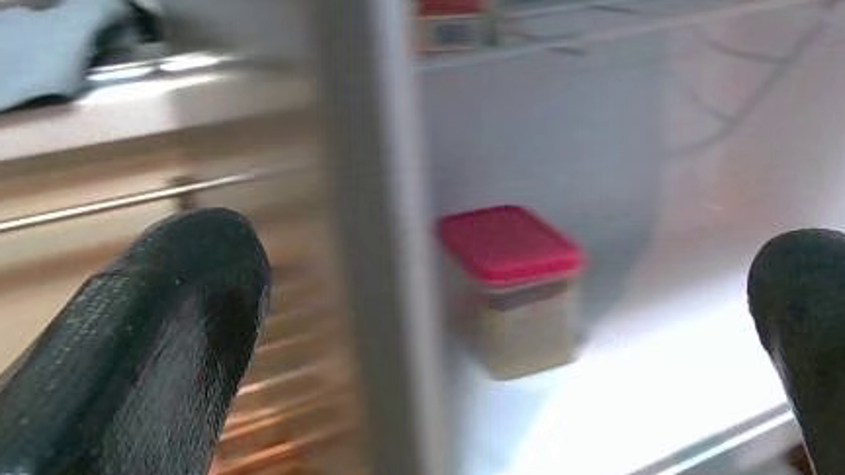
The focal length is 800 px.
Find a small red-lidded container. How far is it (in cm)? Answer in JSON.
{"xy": [517, 268], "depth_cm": 43.0}
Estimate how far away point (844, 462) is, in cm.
8.2
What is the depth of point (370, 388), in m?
0.302
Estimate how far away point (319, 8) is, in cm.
24.6
